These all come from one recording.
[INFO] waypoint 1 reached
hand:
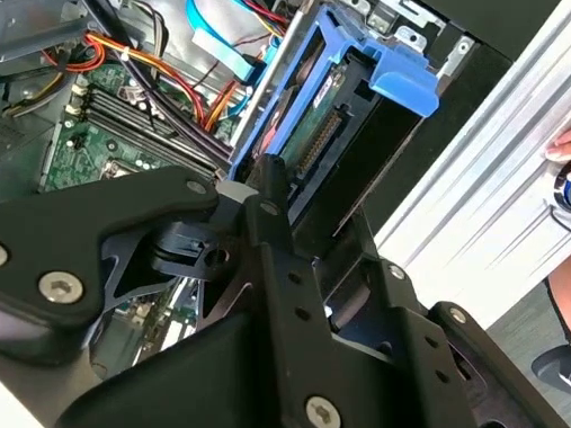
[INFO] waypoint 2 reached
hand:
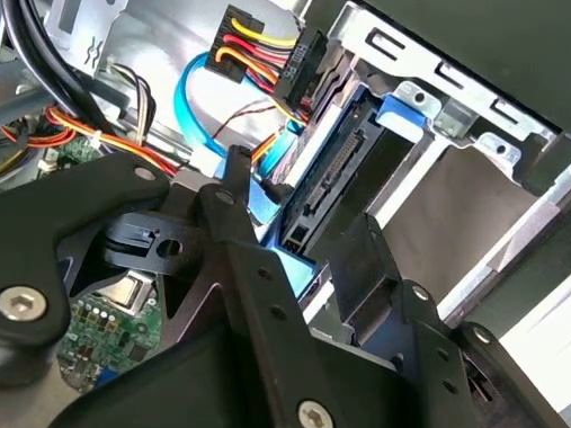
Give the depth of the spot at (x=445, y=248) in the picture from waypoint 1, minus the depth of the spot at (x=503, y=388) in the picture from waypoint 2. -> 37.6 cm
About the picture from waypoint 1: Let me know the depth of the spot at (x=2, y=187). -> 37.4 cm
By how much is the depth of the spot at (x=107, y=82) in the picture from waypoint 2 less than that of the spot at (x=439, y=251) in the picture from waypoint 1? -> 17.7 cm
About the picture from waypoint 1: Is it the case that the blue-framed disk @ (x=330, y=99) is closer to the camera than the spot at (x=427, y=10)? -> yep
